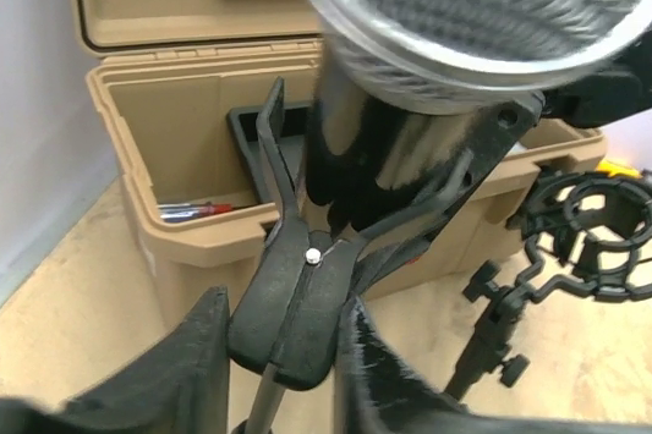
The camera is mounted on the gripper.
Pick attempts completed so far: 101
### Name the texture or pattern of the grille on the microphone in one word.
Mesh

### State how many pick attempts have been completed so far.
101 pick attempts

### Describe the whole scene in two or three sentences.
A microphone with a silver mesh head sits in a black holder, close to the camera, with gripper fingers around the holder. Behind it, an open tan hard case with a few items inside rests on a light beige surface. A black ring-shaped mount stands to the right.

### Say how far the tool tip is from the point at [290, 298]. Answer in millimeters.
11 millimetres.

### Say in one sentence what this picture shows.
A gripper holds the black handle of a clip with a microphone in it, in front of an open tan case.

